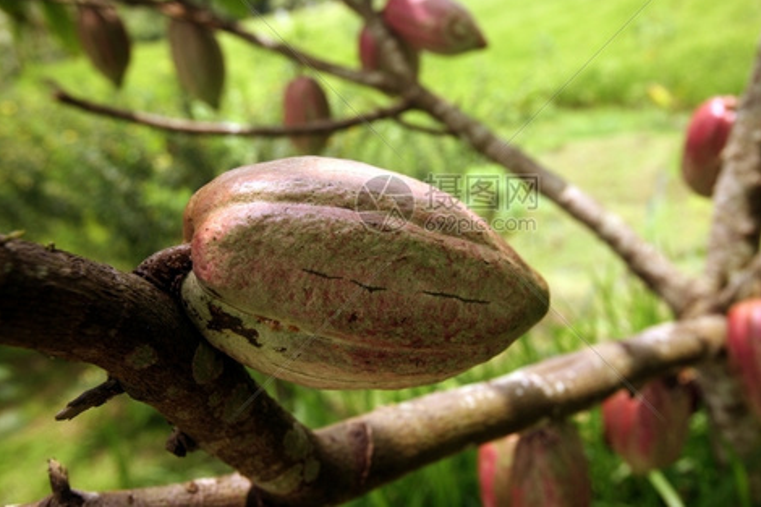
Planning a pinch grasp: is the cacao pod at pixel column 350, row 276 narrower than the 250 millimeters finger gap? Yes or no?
Yes
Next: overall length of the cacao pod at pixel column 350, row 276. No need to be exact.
close to 170 millimeters
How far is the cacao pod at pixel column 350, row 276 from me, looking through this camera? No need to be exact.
Maybe 369 millimeters.
